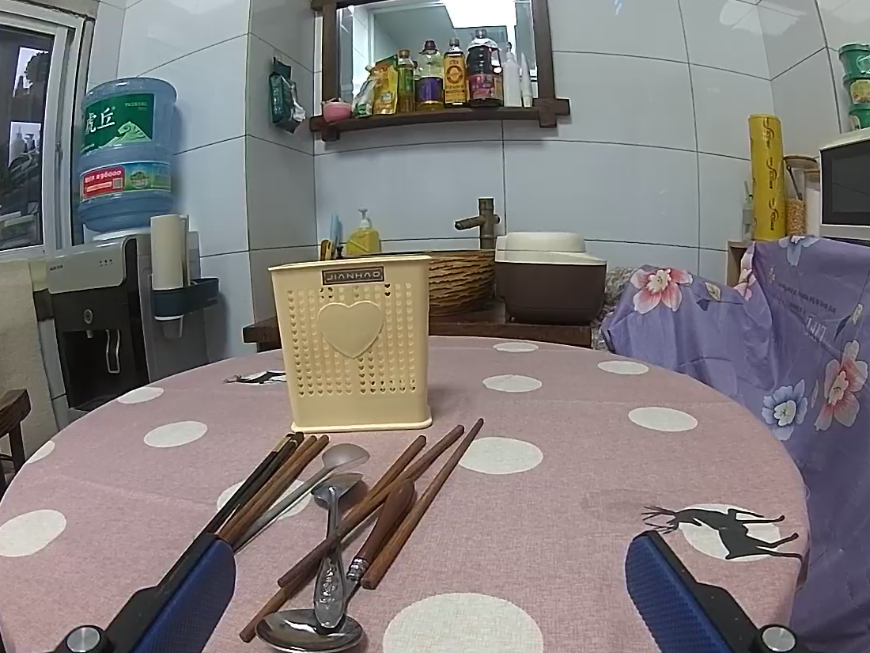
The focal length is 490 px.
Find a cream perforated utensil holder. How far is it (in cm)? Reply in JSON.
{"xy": [350, 317], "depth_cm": 41.2}
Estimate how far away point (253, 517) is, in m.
0.29
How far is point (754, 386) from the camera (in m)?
0.85
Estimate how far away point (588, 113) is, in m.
1.19
